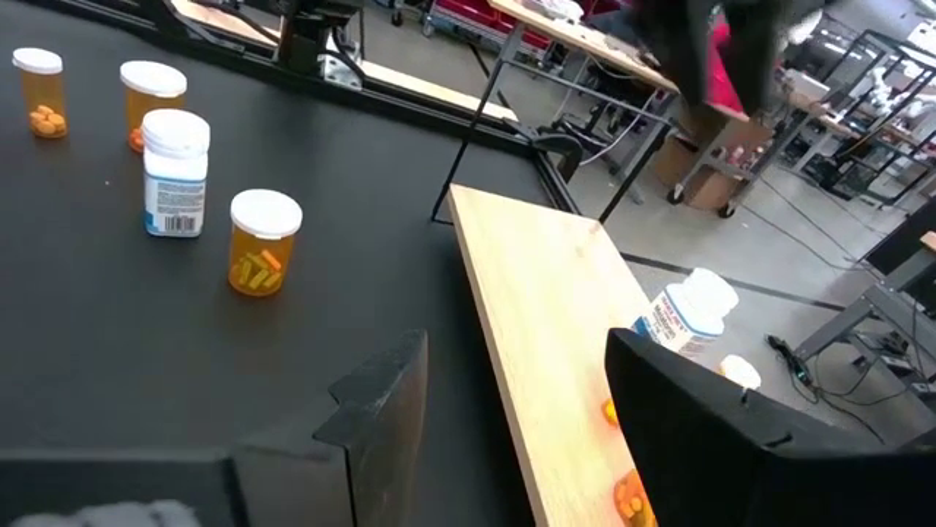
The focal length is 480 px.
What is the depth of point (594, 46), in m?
2.482
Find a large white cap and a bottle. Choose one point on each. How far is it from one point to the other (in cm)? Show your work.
Large white cap: pixel (151, 78), depth ≈ 38.0 cm
Bottle: pixel (177, 131), depth ≈ 31.5 cm
Gap in the image plane ≈ 8.8 cm
Depth gap = 38.0 - 31.5 = 6.5 cm
Total distance = sqrt(gap in the image plane^2 + depth gap^2) = sqrt(8.8^2 + 6.5^2) = 10.9 cm
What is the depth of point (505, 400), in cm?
31.6
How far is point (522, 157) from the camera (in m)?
0.733
